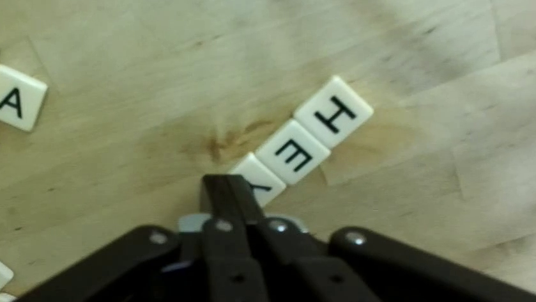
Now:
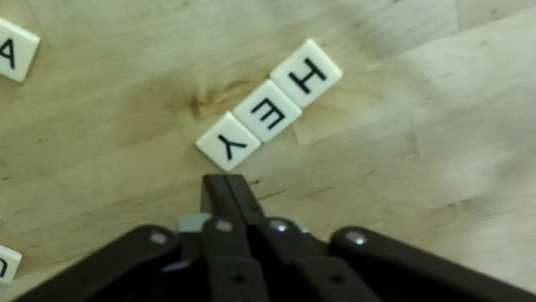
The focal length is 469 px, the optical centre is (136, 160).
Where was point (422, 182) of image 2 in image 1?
[467, 221]
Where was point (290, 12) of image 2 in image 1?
[314, 48]
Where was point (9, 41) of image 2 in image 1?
[15, 90]
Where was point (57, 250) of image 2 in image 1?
hidden
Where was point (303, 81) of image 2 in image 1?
[330, 120]
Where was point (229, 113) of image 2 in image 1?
[251, 155]
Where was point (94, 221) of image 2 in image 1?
hidden
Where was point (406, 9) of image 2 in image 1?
[441, 40]
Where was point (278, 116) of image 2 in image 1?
[305, 157]
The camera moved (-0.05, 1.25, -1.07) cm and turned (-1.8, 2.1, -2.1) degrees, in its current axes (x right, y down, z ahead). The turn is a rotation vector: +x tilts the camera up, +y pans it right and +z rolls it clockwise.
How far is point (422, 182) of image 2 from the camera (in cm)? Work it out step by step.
Match in image 1: (467, 221)
Lens distortion: small
Corrected for the turn = (467, 221) rotated by (1.8, -2.1, 2.1) degrees = (439, 216)
Parallax in y = 216 − 182 = 34 px
Pixels from centre = 216 − 160 = 56 px
Depth = (focal length × move down − pixels from centre × move ahead) / parallax = (469 × 1.25 − 56 × (-1.07)) / 34 = (586.25 − (-59.92)) / 34 = 646.17 / 34 = 19.0 cm
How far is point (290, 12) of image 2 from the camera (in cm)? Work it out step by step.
Match in image 1: (314, 48)
Lens distortion: small
Corrected for the turn = (314, 48) rotated by (1.8, -2.1, 2.1) degrees = (300, 40)
Parallax in y = 40 − 12 = 28 px
Pixels from centre = 40 − 160 = -120 px
Depth = (focal length × move down − pixels from centre × move ahead) / parallax = (469 × 1.25 − (-120) × (-1.07)) / 28 = (586.25 − 128.4) / 28 = 457.85 / 28 = 16.4 cm
